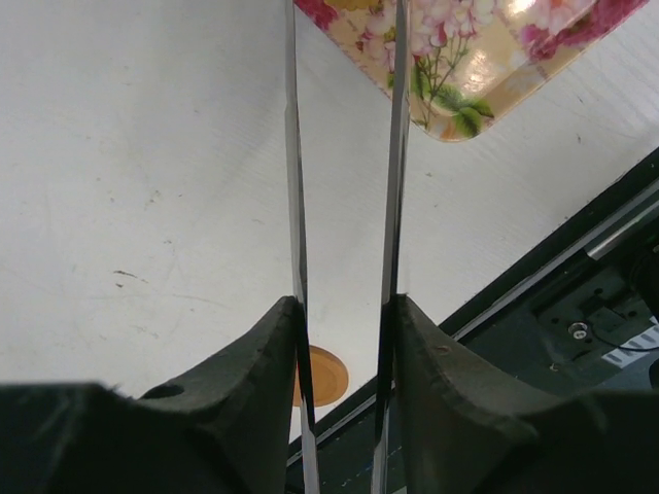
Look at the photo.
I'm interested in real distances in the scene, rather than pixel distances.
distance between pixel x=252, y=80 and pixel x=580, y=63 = 0.177 meters
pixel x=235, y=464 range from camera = 0.064 meters
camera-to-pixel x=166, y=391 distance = 0.072 meters
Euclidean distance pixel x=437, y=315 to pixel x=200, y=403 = 0.311 meters
